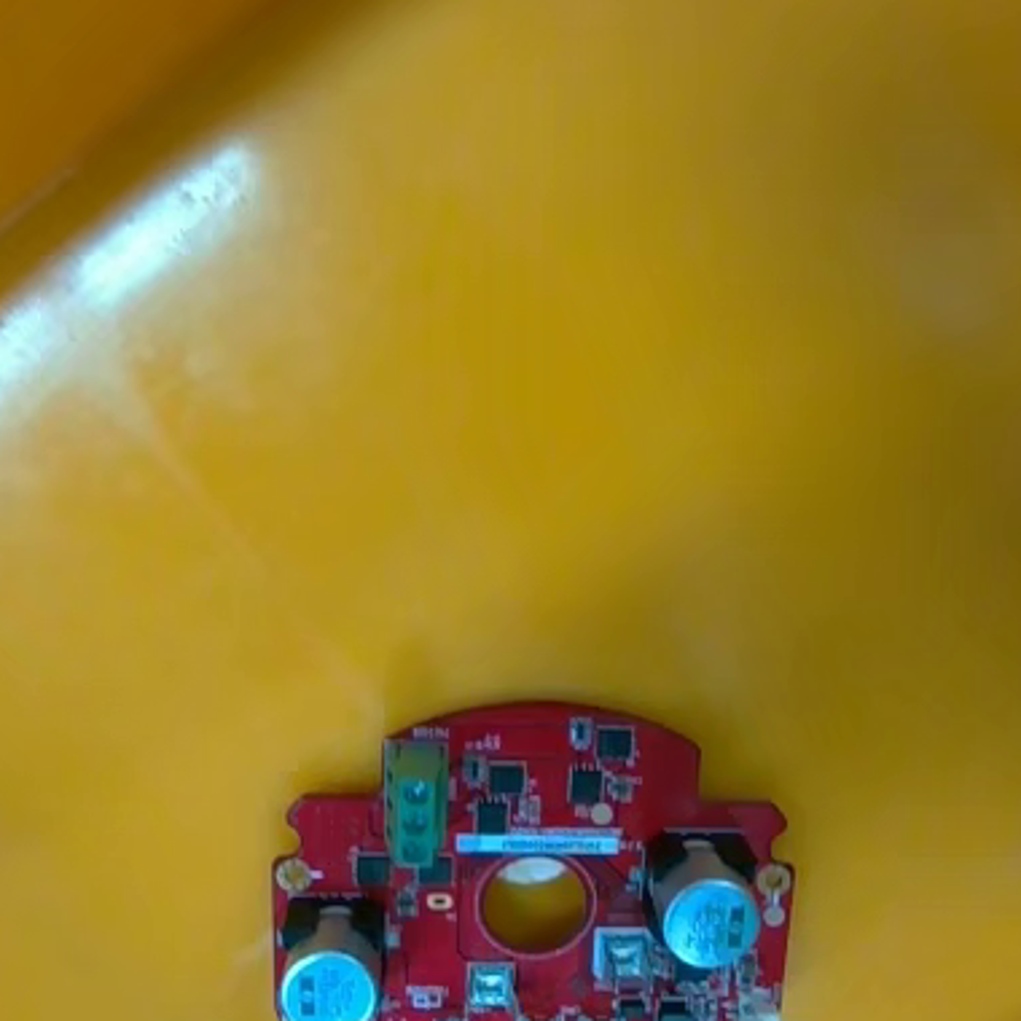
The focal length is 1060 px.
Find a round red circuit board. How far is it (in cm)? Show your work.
Pixel: (533, 928)
Opposite edges: (278, 932), (788, 932)
Apparent span = 788 - 278 = 510 px
Physical span ~ 9.1 cm
Distance from the camera = focal length * physical span / apparent span = 1060 * 9.1 / 510 = 18.9 cm
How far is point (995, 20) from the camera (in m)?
0.142
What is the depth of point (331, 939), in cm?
17.2
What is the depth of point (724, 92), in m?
0.144
